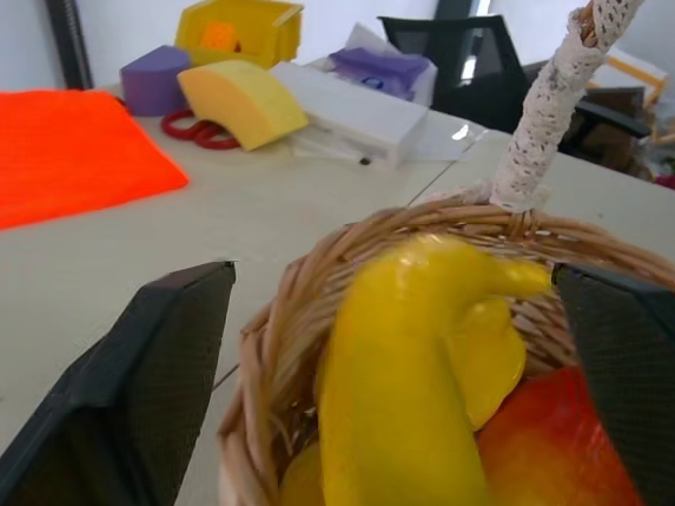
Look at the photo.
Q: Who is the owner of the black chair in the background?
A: The owner of the chair cannot be determined from the photo.
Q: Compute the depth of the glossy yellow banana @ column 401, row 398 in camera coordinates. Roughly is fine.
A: About 5 inches
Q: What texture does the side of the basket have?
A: A woven wicker texture
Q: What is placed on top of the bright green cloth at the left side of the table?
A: The cloth at the left is bright orange rather than green, and nothing is visibly placed on top of it.
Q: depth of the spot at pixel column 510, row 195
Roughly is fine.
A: About 8 inches
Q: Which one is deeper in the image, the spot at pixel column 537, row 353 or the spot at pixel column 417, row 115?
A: The spot at pixel column 417, row 115
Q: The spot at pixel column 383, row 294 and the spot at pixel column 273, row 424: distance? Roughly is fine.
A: About 2 inches
